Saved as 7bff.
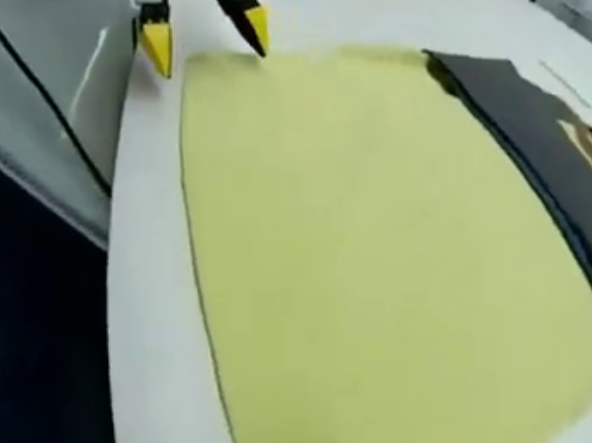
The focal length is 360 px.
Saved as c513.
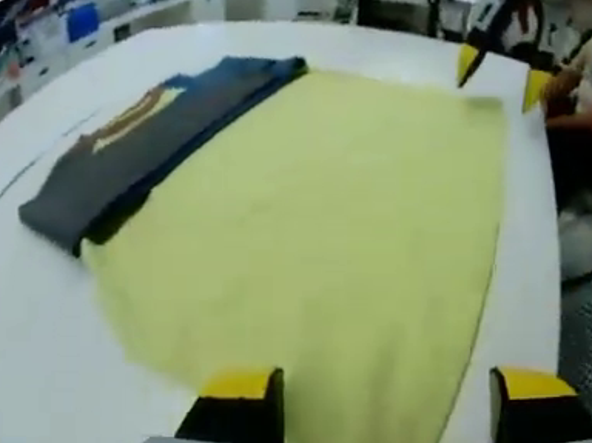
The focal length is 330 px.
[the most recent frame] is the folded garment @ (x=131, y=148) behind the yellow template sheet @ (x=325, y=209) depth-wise Yes.
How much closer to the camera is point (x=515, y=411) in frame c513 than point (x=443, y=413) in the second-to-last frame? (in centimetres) 7.5 cm.
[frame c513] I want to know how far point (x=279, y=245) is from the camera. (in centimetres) ~18.5 cm.
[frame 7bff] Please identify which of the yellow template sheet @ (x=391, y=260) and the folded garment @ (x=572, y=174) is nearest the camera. The yellow template sheet.
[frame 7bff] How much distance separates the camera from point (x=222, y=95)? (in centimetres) ~27.3 cm.
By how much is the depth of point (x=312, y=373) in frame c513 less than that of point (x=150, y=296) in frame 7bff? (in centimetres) 3.4 cm.
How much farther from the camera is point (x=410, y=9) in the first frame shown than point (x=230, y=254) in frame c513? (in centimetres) 29.3 cm.
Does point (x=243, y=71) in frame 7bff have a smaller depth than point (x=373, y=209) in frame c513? No.
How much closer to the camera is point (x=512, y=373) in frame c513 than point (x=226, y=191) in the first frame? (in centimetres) 12.4 cm.
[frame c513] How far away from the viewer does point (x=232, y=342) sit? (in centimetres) ~14.6 cm.
